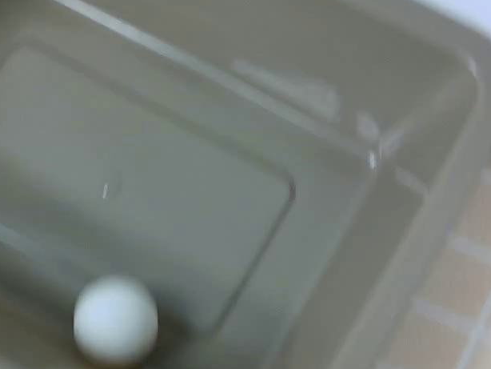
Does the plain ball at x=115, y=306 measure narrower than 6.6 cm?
yes
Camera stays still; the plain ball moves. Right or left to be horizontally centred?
right
